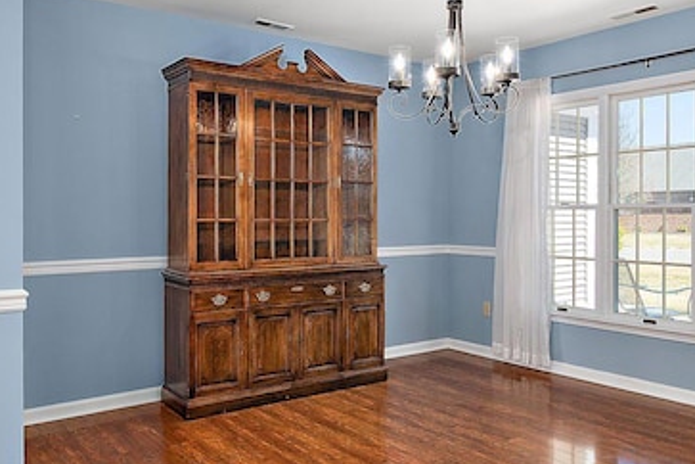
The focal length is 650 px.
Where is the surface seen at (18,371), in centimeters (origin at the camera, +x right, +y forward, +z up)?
(-132, 262, -55)

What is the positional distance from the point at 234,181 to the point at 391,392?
1.87m

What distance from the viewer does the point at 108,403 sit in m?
4.31

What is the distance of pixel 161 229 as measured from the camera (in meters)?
4.52

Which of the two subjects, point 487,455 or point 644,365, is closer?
point 487,455

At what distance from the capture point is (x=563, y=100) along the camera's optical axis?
5161 mm

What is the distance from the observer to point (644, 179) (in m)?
4.71

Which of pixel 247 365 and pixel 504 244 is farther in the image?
pixel 504 244

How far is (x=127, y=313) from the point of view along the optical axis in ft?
14.4

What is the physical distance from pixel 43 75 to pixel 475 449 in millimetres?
3403

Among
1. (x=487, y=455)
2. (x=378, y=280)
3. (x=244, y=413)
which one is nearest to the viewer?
(x=487, y=455)

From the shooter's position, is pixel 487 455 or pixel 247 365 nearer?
pixel 487 455

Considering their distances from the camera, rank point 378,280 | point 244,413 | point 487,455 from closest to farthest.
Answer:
point 487,455 < point 244,413 < point 378,280

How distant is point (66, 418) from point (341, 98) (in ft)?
9.43

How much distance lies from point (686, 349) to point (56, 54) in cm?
454

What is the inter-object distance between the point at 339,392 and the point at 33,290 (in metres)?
2.16

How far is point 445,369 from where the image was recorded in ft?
17.7

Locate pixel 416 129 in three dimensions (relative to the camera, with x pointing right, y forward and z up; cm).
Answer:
(63, 602, 95)

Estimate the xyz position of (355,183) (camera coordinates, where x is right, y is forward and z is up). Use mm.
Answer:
(58, 5043, 380)

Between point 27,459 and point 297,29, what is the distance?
3384 mm

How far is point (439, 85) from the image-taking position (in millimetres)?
3397

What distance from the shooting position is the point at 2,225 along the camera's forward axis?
2.55 metres

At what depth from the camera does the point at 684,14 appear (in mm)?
4387
